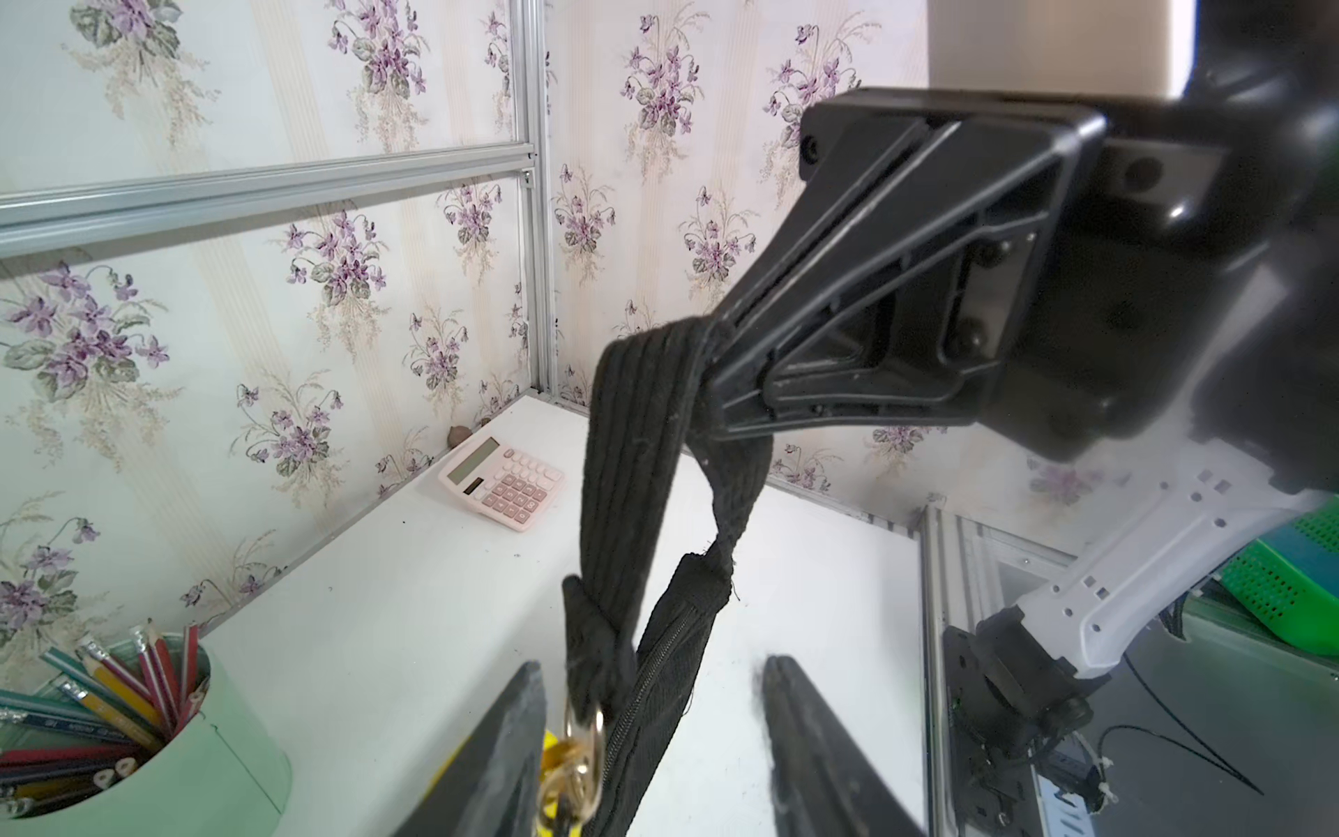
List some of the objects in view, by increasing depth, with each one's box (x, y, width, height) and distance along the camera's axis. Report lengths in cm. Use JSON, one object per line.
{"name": "green pencil cup", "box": [0, 647, 292, 190], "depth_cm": 31.3}
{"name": "pencil", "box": [178, 624, 21, 90], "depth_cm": 31.8}
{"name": "pencil", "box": [130, 626, 47, 107], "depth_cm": 32.0}
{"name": "pink calculator", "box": [439, 435, 124, 96], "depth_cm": 67.2}

